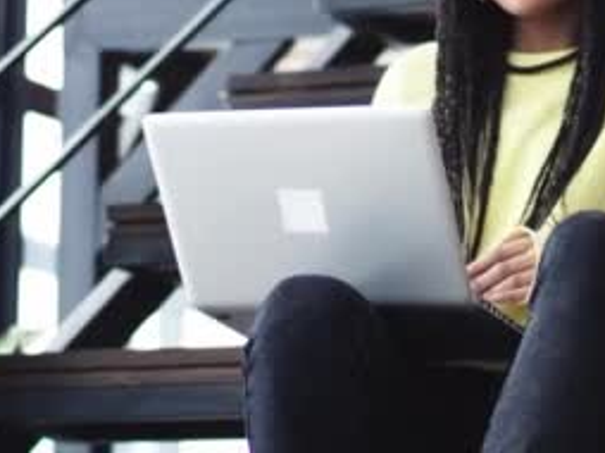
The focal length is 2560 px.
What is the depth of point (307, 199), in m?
2.141
